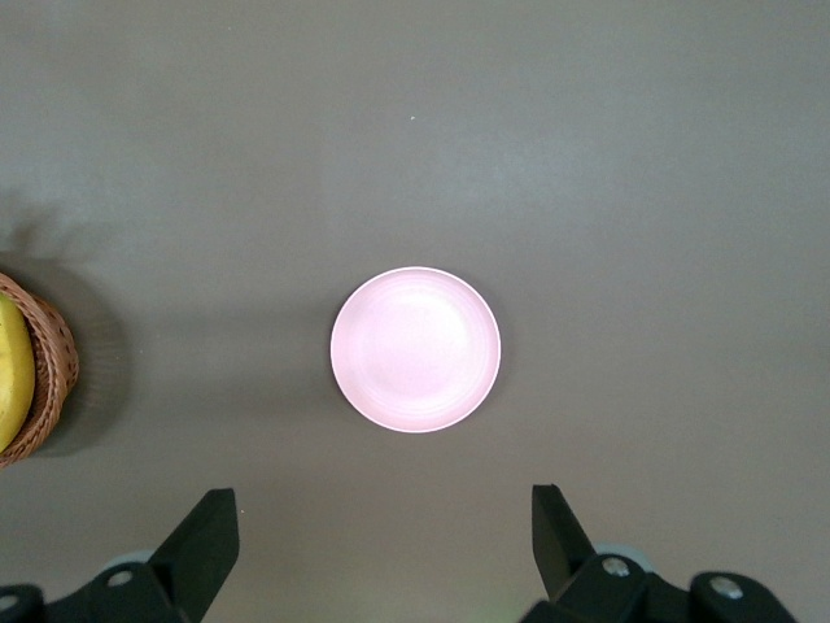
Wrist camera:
Q1. the pink plate broader than 0.43 m
A1. No

Q2. Guess how far the pink plate is from the lens. (in meters)
A2. 0.597

